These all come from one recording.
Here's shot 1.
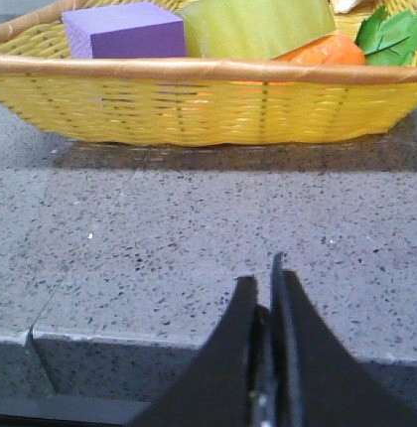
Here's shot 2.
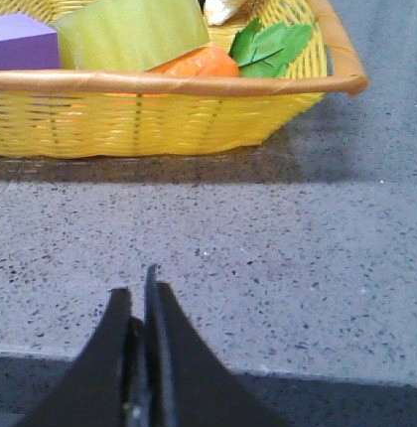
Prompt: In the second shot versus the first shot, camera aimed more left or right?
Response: right

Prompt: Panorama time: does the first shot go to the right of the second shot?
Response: no

